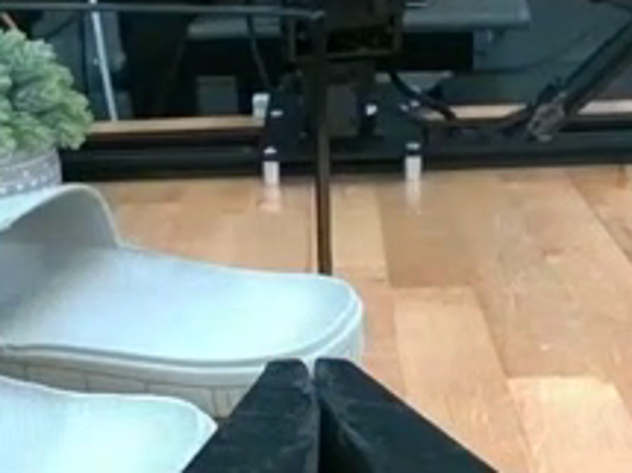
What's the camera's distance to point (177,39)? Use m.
Its depth is about 1.035 meters.
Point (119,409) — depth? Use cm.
33.5 centimeters.
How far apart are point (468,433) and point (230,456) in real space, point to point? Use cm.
About 35.2 centimeters, straight-line.
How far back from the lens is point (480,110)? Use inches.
32.1 inches from the camera.
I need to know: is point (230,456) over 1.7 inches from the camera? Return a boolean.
true
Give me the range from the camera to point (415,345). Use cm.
The camera is 48.9 centimeters from point (415,345).
